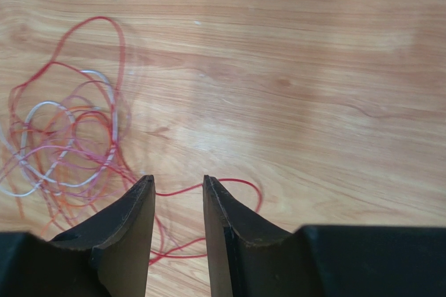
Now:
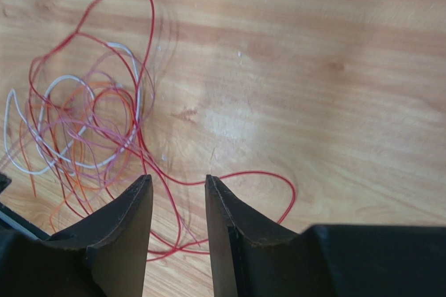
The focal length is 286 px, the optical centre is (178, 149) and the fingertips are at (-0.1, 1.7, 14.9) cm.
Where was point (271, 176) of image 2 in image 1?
[239, 181]
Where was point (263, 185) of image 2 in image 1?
[233, 190]
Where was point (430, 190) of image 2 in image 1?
[369, 183]
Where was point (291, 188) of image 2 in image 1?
[257, 191]
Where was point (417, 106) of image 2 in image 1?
[351, 113]
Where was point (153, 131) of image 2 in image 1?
[131, 148]
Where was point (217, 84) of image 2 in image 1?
[185, 103]
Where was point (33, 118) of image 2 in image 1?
[17, 143]
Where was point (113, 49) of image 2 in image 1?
[87, 75]
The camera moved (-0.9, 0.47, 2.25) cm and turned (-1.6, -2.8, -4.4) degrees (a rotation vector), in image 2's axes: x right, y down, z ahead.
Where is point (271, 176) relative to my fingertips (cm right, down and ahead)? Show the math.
Same point in image 1: (239, 181)
Lens distortion: small
Corrected for the turn = (239, 181) rotated by (1.6, 2.8, 4.4) degrees = (251, 178)
Disparity in x = 251 - 271 = -20 px
Pixels from centre = 251 - 178 = 73 px
Depth = (focal length × move right - pixels from centre × move ahead) / disparity = (286 × (-0.9) - 73 × 2.25) / (-20) = (-257.4 - 164.25) / (-20) = -421.65 / (-20) = 21.1 cm
Right of the camera = (x - centre x) × depth / focal length = (271 - 178) × 21.1 / 286 = 6.9 cm
Down from the camera = (y - centre y) × depth / focal length = (176 - 149) × 21.1 / 286 = 2.0 cm
From the fingertips = (right, down, depth) - fingertips = (6.9, 2.0, 21.1) - (-0.1, 1.7, 14.9) = (7.0, 0.3, 6.2) cm
Would the fingertips close on that exact spot? no
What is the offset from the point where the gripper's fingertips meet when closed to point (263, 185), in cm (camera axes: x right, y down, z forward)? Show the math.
Same point in image 1: (233, 190)
Lens distortion: small
Corrected for the turn = (233, 190) rotated by (1.6, 2.8, 4.4) degrees = (244, 187)
Disparity in x = 244 - 263 = -19 px
Pixels from centre = 244 - 178 = 66 px
Depth = (focal length × move right - pixels from centre × move ahead) / disparity = (286 × (-0.9) - 66 × 2.25) / (-19) = (-257.4 - 148.5) / (-19) = -405.9 / (-19) = 21.4 cm
Right of the camera = (x - centre x) × depth / focal length = (263 - 178) × 21.4 / 286 = 6.4 cm
Down from the camera = (y - centre y) × depth / focal length = (185 - 149) × 21.4 / 286 = 2.7 cm
From the fingertips = (right, down, depth) - fingertips = (6.4, 2.7, 21.4) - (-0.1, 1.7, 14.9) = (6.5, 1.0, 6.5) cm
Would the fingertips close on that exact spot? no
